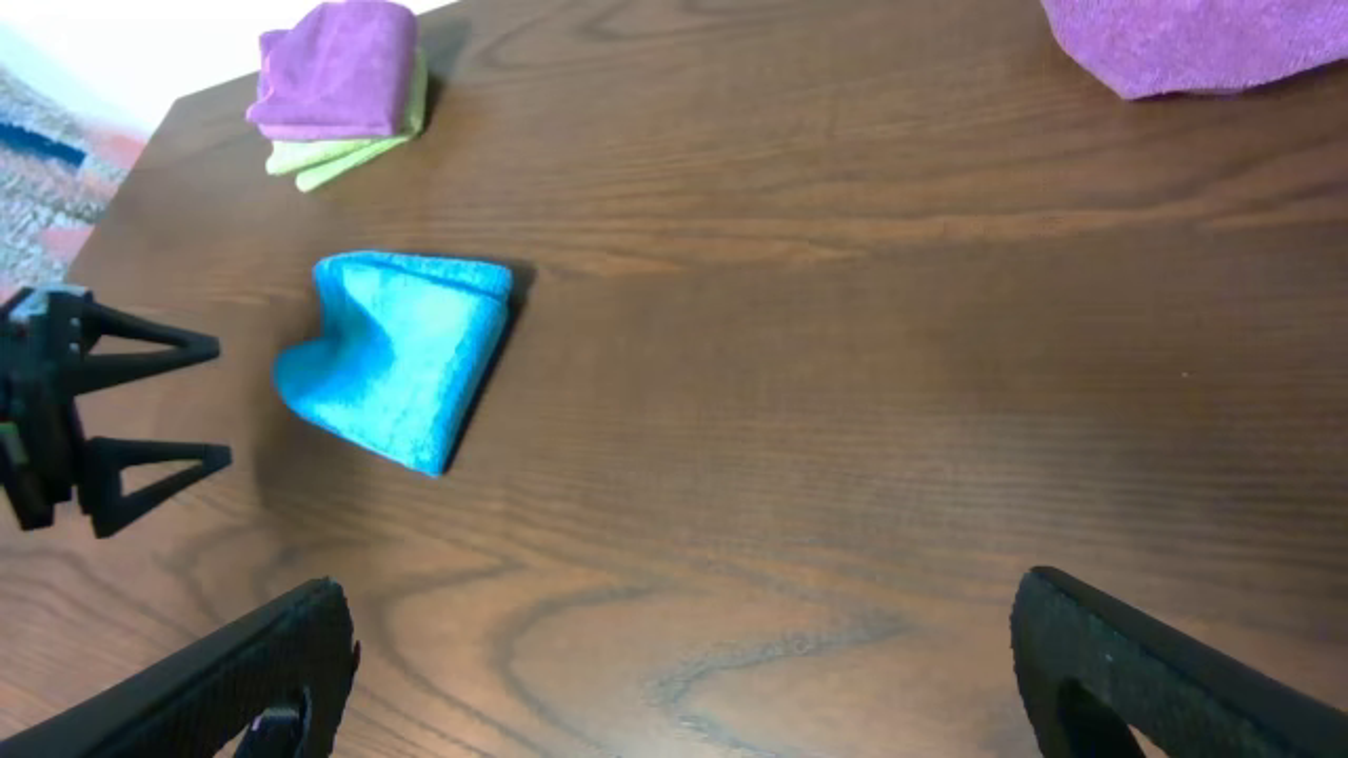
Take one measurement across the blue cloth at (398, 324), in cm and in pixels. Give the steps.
True size ≈ 12.8 cm
Endpoints: (350, 440), (426, 257)
Size in the image = √((426 - 350)² + (440 - 257)²) = 198 px
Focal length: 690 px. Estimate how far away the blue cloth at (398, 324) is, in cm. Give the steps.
Distance from the camera = focal length × true size / size in the image = 690 × 12.8 / 198 = 44.6 cm
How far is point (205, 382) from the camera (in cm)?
58.1
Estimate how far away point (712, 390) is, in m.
0.358
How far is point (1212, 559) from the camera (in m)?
0.239
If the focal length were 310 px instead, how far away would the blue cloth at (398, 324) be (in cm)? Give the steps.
Distance from the camera = focal length × true size / size in the image = 310 × 12.8 / 198 = 20.0 cm
